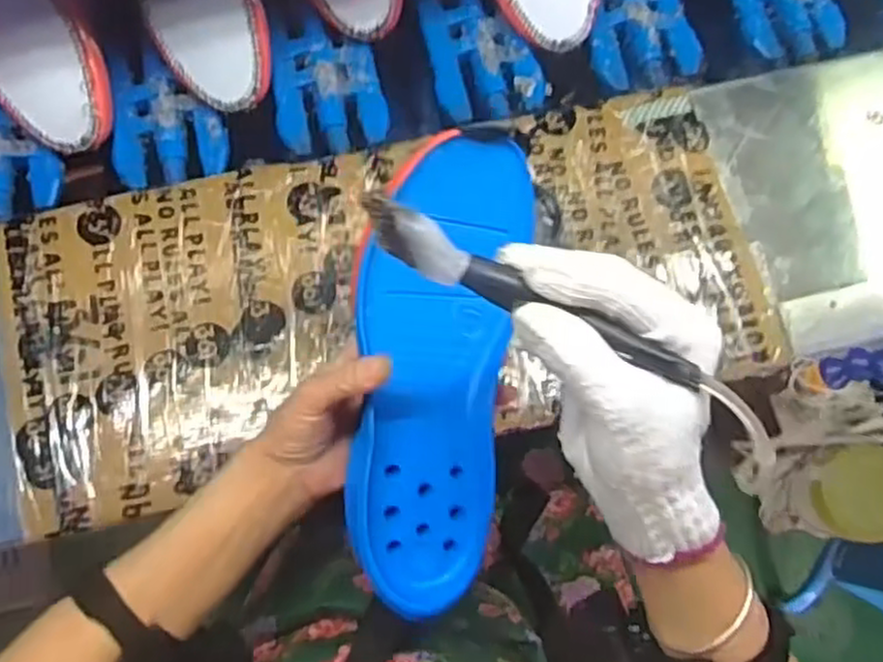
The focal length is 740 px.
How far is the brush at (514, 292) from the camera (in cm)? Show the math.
Edge pixels: (365, 209), (771, 440)
Real span across the view ≈ 20.9 cm
Span in pixels = √((771 - 365)² + (440 - 209)²) = 467 px
Depth = focal length × real span / span in pixels = 740 × 20.9 / 467 = 33.1 cm
